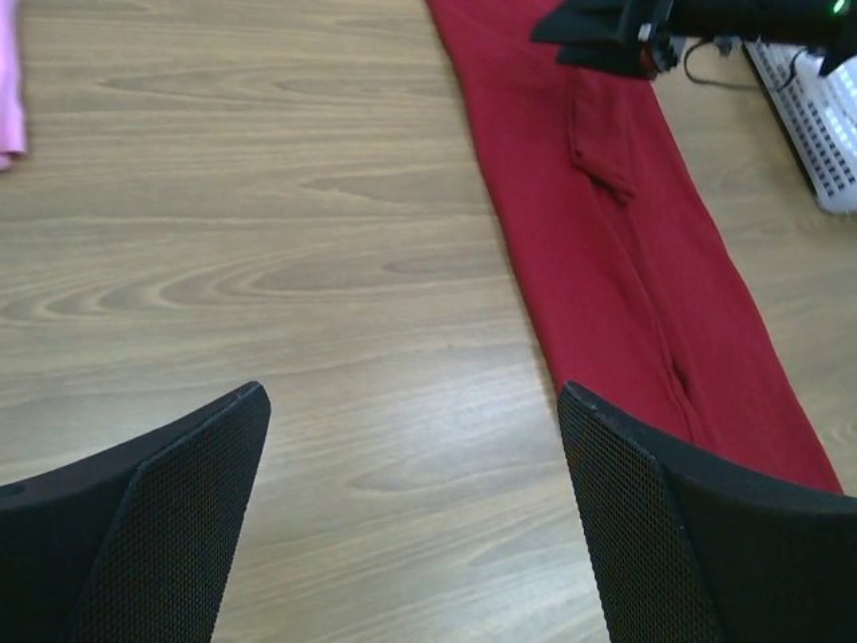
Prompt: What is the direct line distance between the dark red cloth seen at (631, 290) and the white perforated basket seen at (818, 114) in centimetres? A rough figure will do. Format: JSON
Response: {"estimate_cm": 35}

